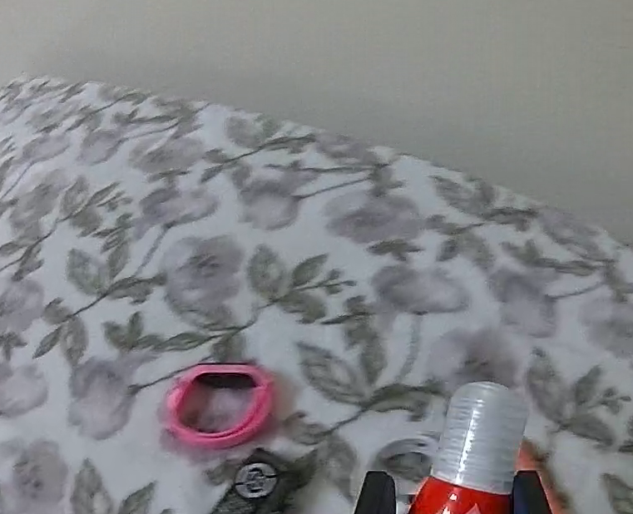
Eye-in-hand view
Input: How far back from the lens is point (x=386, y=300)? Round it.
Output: approx. 14 in
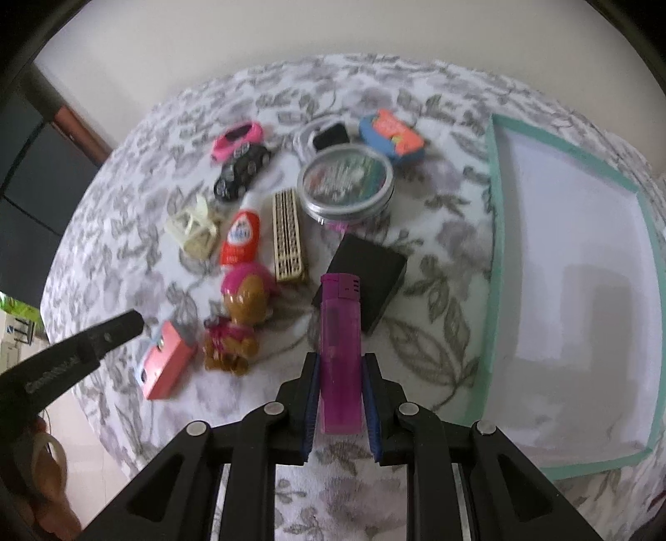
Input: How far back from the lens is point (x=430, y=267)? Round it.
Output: approx. 7 in
